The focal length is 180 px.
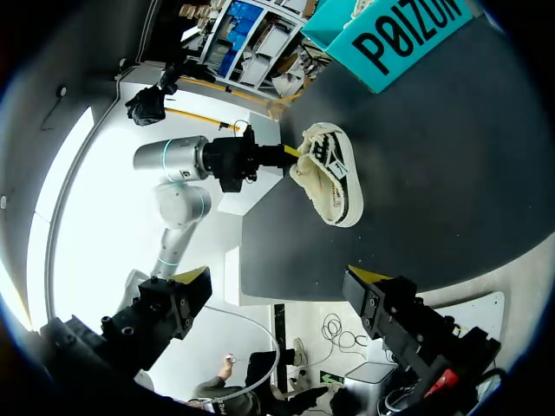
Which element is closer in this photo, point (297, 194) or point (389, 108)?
point (389, 108)

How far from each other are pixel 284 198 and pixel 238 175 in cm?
27.6

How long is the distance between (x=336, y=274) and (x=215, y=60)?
2.94 m

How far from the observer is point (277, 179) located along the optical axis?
0.62 meters

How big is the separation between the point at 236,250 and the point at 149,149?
1.10 meters

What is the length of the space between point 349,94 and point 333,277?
1.432ft

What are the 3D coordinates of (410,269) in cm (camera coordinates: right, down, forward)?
(19.1, 9.2, 20.4)

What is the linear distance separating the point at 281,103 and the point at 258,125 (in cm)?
182.0

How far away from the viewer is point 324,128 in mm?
349

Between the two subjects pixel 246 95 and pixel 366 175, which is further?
pixel 246 95

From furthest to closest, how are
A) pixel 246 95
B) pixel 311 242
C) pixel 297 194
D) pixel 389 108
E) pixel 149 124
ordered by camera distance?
pixel 246 95 → pixel 149 124 → pixel 297 194 → pixel 311 242 → pixel 389 108

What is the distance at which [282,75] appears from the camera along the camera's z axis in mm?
2101

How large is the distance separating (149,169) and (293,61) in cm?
237.9

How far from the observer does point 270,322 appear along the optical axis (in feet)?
5.31

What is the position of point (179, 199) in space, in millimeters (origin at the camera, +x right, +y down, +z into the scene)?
(-213, -14, 351)

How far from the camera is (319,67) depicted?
135.8cm

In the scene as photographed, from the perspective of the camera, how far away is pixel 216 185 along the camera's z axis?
173.6 cm

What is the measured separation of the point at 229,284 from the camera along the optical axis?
1.34 m

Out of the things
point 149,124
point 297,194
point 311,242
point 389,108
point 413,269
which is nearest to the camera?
point 413,269

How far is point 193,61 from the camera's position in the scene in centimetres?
168.8

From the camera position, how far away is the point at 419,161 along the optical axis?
218 mm

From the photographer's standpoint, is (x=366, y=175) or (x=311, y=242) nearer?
(x=366, y=175)

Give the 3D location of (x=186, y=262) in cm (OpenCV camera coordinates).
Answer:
(-81.5, 49.4, 141.3)
